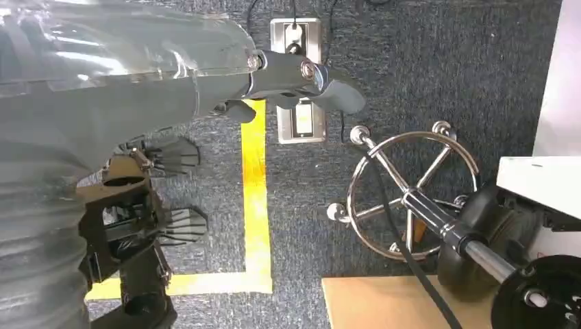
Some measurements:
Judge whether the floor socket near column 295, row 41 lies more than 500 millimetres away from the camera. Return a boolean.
True
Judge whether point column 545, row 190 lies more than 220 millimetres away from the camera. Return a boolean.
False
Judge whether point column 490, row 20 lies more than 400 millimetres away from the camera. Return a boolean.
True
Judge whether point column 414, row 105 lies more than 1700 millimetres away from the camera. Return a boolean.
False
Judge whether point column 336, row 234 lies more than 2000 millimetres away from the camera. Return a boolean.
False
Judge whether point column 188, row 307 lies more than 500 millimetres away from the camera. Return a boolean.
True
